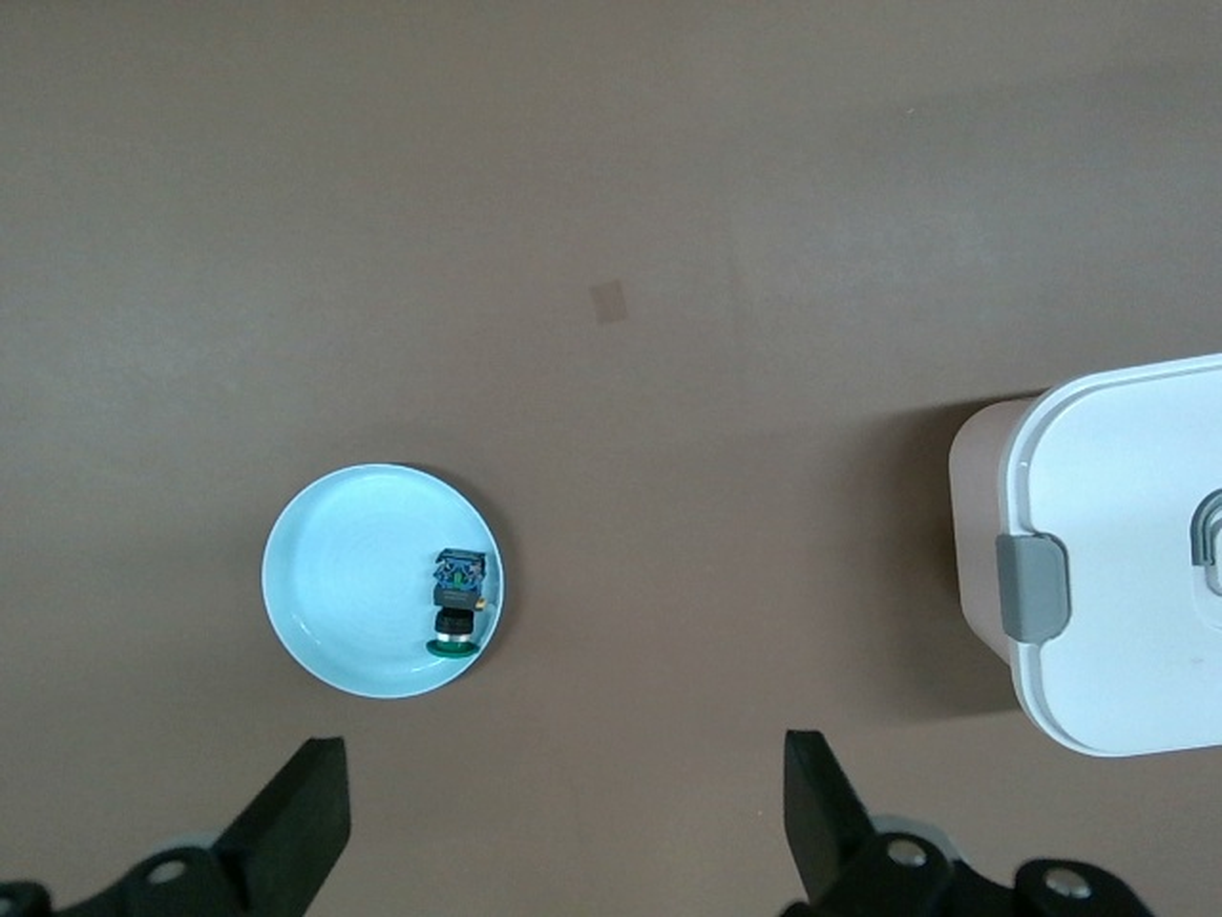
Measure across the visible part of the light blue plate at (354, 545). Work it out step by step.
Actual size ≈ 18.2 cm
Edges: (382, 465), (382, 696)
Size in pixels = 696 - 465 = 231 px
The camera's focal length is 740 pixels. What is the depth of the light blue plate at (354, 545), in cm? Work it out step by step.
Distance = focal length · actual size / size in pixels = 740 · 18.2 / 231 = 58.3 cm
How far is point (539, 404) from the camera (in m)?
0.567
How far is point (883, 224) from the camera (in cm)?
55.0
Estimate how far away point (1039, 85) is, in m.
0.539
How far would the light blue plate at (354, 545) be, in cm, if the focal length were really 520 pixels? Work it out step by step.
Distance = focal length · actual size / size in pixels = 520 · 18.2 / 231 = 41.0 cm
